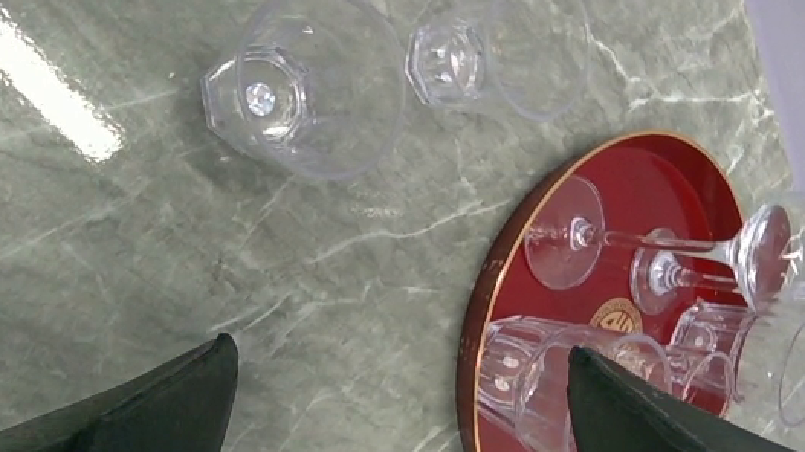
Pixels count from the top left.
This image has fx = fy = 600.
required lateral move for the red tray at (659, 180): right
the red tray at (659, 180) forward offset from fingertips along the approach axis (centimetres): 26
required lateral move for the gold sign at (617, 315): right
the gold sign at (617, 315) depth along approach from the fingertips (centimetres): 18
